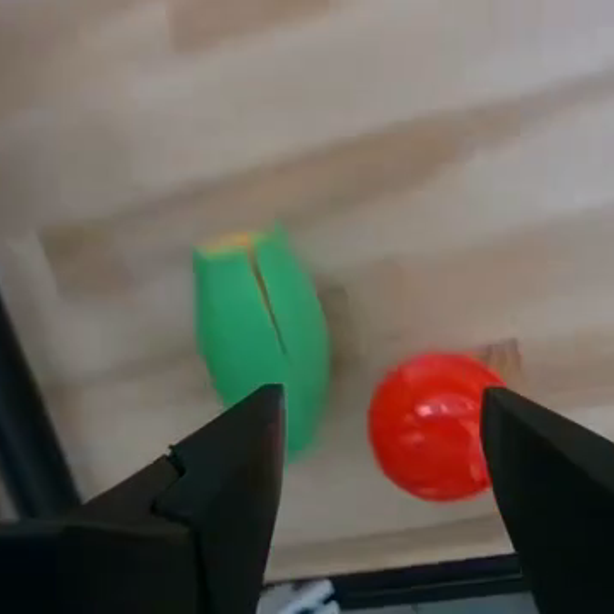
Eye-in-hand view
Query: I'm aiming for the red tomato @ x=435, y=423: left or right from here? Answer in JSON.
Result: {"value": "right"}
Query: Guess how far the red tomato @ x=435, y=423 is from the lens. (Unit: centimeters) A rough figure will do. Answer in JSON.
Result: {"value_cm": 20}
